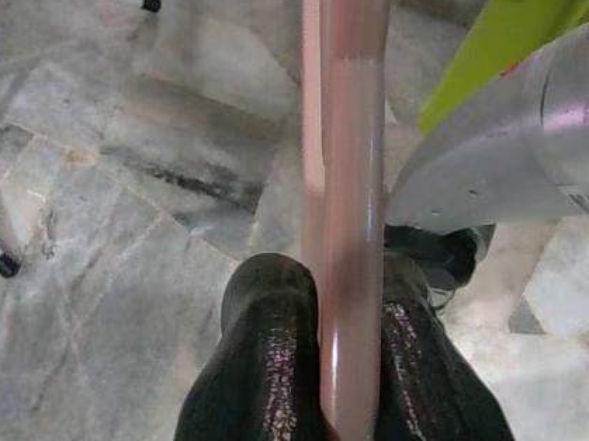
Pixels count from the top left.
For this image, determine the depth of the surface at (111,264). 81.3 cm
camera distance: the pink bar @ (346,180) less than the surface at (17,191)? yes
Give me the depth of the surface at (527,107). 30.8 cm
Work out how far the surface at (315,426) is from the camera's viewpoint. 6.0 cm
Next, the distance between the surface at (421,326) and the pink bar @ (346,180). 2.1 cm
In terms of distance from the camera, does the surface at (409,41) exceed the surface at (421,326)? yes
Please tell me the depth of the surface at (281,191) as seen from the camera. 88.4 cm
